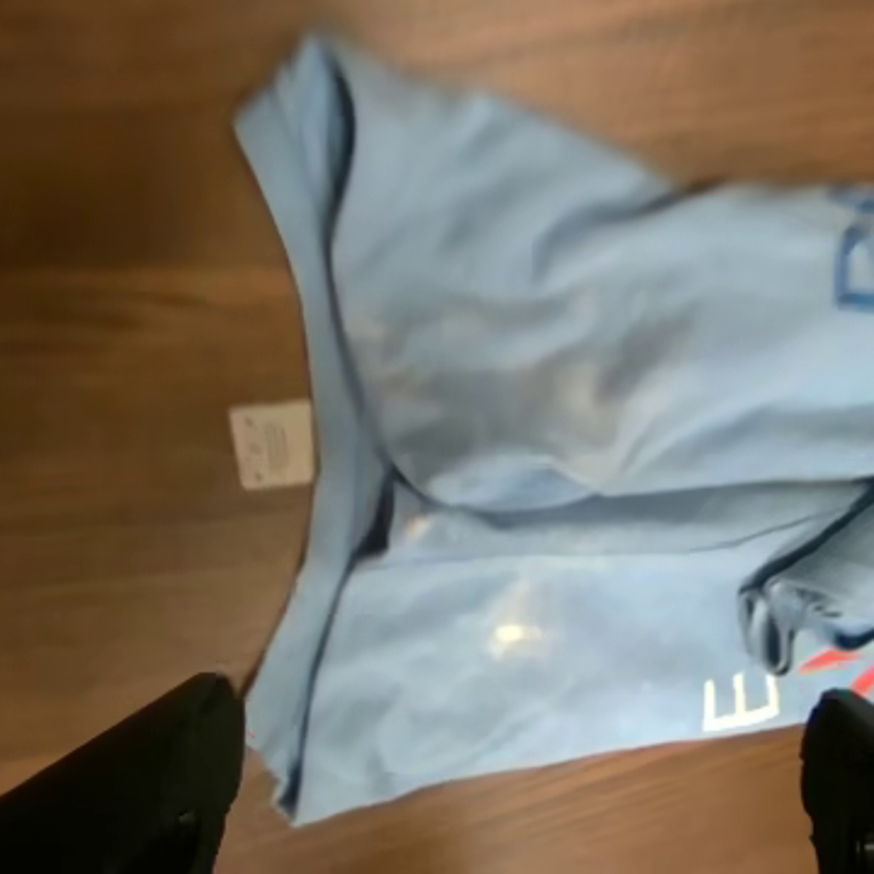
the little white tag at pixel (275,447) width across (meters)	0.024
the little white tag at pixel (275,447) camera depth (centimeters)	24.2
